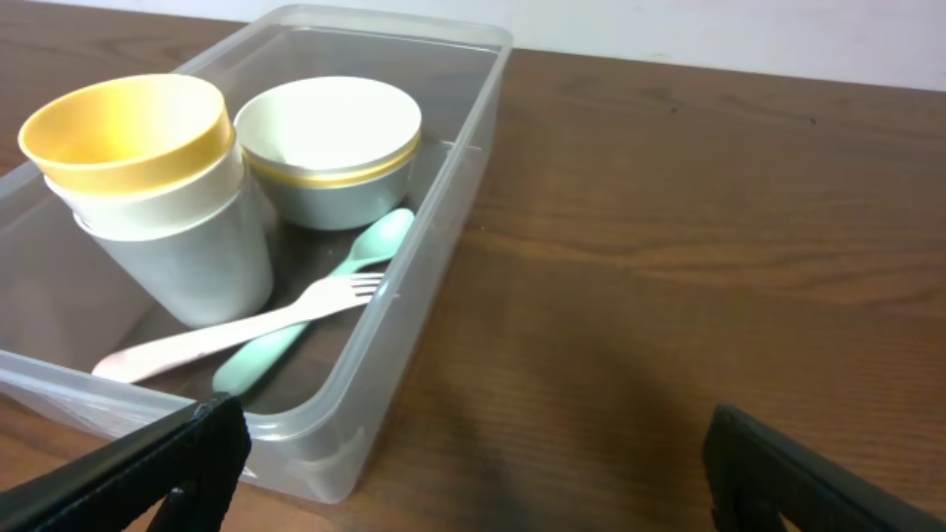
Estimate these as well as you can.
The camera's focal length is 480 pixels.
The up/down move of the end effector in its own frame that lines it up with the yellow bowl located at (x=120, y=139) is 3.3 cm up.
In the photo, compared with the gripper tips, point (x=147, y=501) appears lower.
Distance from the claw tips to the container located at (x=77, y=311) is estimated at 24.5 cm.
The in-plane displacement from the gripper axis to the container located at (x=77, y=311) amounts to 19.9 cm to the left and 5.0 cm down.
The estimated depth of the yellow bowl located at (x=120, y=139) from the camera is 21.7 cm.
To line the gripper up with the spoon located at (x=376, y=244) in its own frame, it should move 6.1 cm to the left and 4.5 cm down.
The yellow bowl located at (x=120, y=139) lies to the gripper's left.
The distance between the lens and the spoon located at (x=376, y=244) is 30.7 cm.
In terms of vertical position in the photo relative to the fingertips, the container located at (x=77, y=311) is further up.
